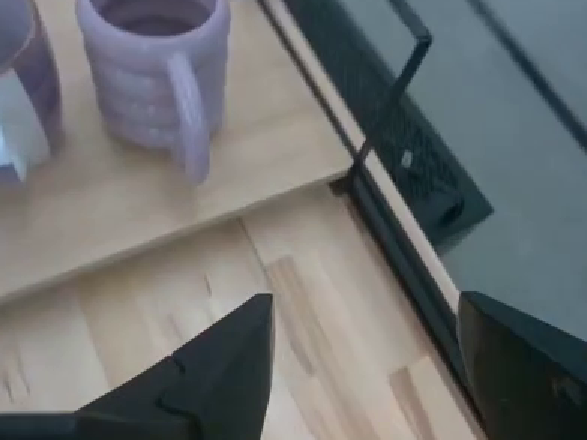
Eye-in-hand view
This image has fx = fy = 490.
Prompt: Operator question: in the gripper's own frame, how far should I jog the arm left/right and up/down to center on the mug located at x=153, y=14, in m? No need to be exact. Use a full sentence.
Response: The sideways and vertical offset from the gripper's axis to the mug located at x=153, y=14 is 0.12 m left and 0.07 m up.

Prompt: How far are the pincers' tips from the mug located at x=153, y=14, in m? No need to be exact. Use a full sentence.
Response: The separation between the fingertips and the mug located at x=153, y=14 measures 0.28 m.

